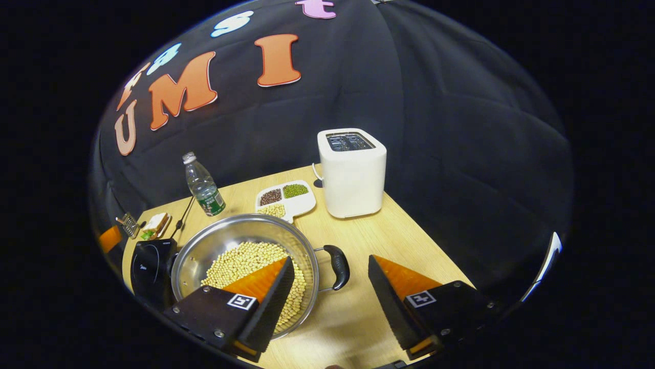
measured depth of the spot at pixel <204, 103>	15.4 in
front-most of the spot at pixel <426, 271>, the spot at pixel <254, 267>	The spot at pixel <426, 271>
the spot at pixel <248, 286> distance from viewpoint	3.3 in
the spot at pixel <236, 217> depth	11.7 in
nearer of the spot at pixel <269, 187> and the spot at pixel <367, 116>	The spot at pixel <269, 187>
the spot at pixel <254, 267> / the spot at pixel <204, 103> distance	24.7 in
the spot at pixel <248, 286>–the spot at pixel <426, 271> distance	10.7 in
